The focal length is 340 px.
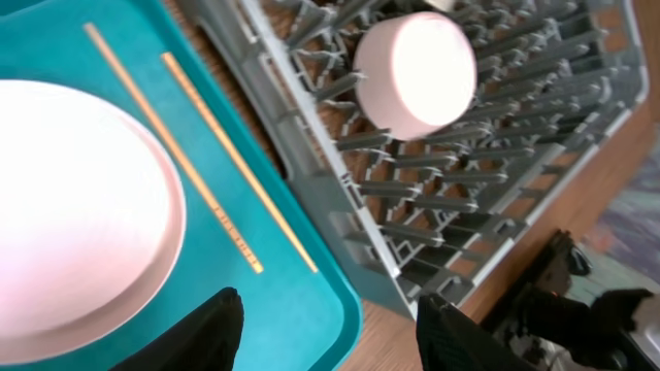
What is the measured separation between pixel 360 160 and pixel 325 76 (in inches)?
3.69

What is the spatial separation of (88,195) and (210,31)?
0.155m

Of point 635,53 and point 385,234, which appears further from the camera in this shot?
point 635,53

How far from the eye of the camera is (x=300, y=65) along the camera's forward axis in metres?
0.311

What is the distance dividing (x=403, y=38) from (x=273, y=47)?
0.114 metres

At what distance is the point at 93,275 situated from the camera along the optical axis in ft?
0.824

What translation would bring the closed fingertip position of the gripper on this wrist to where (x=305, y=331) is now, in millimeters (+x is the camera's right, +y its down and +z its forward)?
(-24, 112, 241)

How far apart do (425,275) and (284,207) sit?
0.527ft

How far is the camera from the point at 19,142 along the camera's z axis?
0.229m

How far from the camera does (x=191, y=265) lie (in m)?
0.285

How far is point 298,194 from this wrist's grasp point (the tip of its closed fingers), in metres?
0.221

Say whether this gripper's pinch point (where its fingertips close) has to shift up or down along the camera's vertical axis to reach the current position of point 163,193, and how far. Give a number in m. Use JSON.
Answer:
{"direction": "up", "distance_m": 0.028}

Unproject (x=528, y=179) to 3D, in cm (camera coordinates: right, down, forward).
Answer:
(23.5, -0.8, 39.6)

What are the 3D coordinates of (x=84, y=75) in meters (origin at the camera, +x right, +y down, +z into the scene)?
(-0.184, -0.083, 0.248)

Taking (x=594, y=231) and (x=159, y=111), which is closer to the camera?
(x=159, y=111)

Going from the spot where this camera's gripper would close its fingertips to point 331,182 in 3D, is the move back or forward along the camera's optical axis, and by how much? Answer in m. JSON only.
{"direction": "forward", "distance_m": 0.157}

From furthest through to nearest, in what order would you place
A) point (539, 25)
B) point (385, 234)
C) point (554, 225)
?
point (554, 225)
point (539, 25)
point (385, 234)

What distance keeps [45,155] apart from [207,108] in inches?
4.66

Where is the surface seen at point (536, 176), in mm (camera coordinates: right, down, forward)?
(248, -12, 401)

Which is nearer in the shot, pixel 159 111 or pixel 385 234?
pixel 159 111

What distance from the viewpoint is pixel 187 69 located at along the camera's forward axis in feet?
0.903

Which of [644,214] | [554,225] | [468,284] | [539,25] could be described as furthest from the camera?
[644,214]

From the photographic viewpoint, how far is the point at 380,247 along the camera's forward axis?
25.8 cm

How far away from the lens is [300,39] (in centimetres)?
28.0

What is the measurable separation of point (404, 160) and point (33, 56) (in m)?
0.317

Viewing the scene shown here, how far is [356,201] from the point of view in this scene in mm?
247

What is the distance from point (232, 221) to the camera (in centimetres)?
29.9
